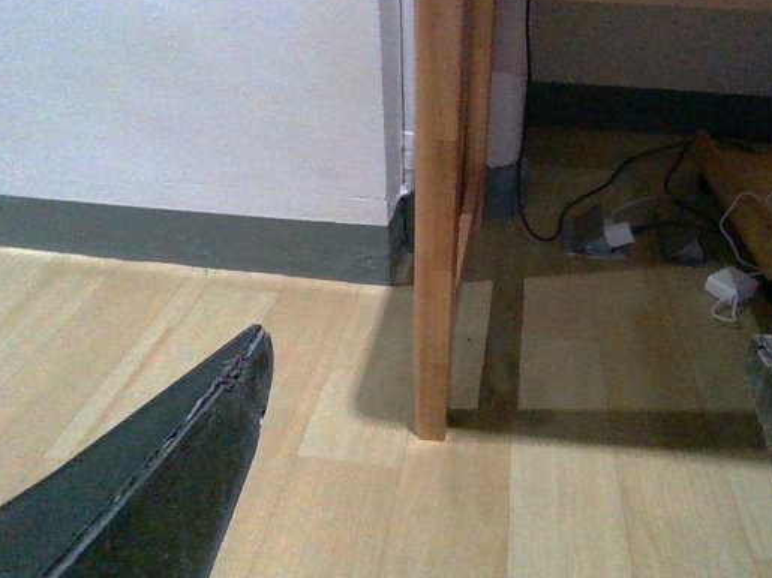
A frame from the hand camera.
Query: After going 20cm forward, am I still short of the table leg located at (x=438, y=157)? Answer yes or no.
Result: yes
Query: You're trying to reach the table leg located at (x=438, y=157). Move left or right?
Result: left
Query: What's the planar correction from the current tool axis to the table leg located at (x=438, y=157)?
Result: 2.2cm left / 12.8cm down
